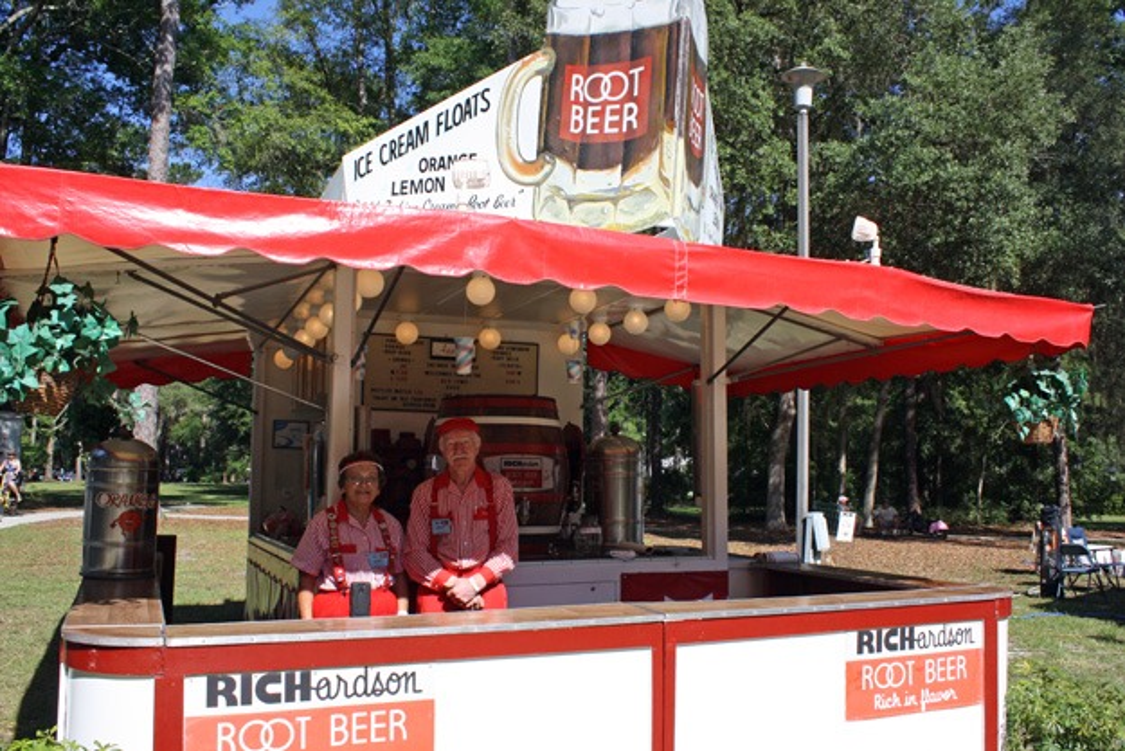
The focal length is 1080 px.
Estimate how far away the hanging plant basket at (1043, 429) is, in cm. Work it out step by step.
Endpoints: (1024, 436), (1057, 436)
True size ≈ 19.2 cm
Apparent size = 1057 − 1024 = 33 px
Depth = focal length × true size / apparent size = 1080 × 19.2 / 33 = 628.4 cm
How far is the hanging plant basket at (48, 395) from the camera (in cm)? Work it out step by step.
Endpoints: (15, 408), (81, 379)
True size ≈ 28.6 cm
Apparent size = √((81 − 15)² + (408 − 379)²) = 72 px
Depth = focal length × true size / apparent size = 1080 × 28.6 / 72 = 429.0 cm
